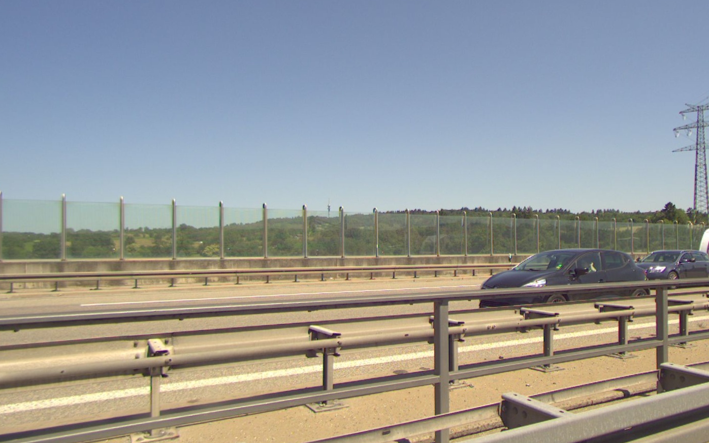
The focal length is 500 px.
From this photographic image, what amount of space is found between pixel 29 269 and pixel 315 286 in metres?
10.7

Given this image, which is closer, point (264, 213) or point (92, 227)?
point (92, 227)

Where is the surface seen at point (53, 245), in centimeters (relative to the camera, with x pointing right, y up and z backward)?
(-1166, -91, -2025)

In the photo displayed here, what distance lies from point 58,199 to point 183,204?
4.51 m

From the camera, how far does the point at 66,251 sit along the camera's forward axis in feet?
67.0

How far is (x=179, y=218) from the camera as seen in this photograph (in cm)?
2222

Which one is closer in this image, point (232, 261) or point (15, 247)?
point (15, 247)

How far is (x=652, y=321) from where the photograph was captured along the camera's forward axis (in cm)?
891

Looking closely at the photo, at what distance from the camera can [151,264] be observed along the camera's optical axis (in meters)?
21.6

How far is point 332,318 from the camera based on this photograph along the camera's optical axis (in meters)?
10.3

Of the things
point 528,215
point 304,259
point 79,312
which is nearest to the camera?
point 79,312

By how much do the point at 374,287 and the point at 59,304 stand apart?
9.89 metres

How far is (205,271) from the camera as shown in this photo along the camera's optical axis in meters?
21.3

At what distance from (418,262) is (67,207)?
15903 mm

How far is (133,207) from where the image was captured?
21.5 m

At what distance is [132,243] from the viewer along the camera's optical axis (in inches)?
845

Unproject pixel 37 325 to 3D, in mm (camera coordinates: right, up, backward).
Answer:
(-6144, -1941, -10124)

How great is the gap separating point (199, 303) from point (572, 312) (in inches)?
420

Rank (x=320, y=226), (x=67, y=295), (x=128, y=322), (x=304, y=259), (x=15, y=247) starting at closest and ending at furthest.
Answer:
(x=128, y=322) → (x=67, y=295) → (x=15, y=247) → (x=304, y=259) → (x=320, y=226)

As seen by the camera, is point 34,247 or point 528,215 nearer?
point 34,247

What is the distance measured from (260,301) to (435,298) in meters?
4.91

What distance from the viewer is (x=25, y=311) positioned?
499 inches

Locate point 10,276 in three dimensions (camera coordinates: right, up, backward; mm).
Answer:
(-12028, -1872, -18394)
